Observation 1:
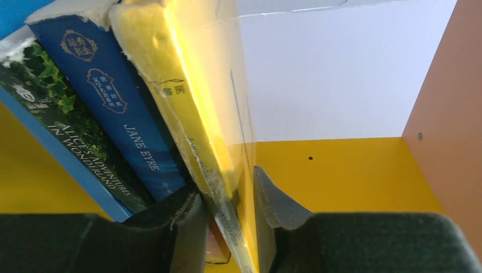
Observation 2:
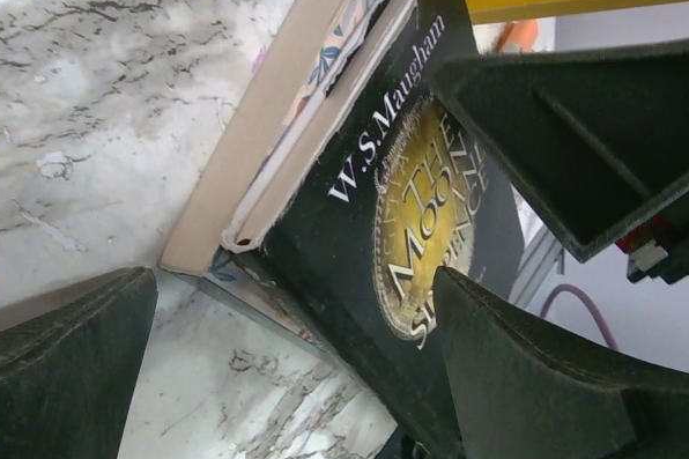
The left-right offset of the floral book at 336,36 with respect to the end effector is 1.5 cm to the right.
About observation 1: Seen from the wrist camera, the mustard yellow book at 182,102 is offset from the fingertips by 1.2 cm to the left.
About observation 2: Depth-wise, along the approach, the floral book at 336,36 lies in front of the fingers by 7.7 cm.
